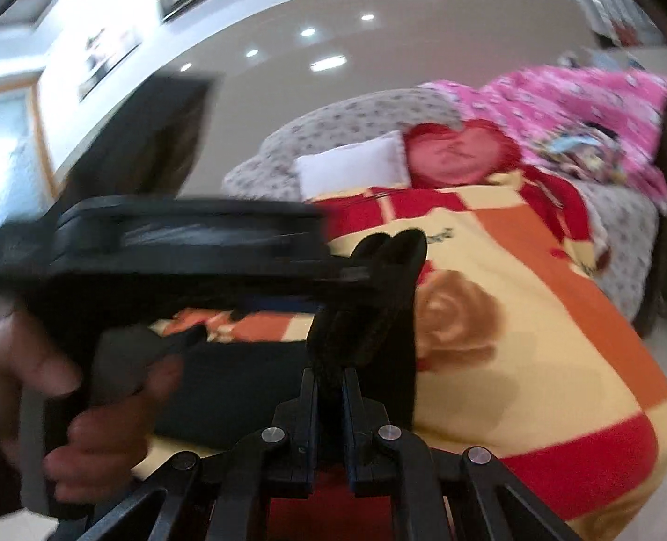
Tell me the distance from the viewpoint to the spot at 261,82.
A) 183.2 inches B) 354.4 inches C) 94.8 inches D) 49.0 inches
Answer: D
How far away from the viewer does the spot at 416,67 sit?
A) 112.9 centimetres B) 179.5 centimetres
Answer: A
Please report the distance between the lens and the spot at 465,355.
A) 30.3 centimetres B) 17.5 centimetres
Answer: B
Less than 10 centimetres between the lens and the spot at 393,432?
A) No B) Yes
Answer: B
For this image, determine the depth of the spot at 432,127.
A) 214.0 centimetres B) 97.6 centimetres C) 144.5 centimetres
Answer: B
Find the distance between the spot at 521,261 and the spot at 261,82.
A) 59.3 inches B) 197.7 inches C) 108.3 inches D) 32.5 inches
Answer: A
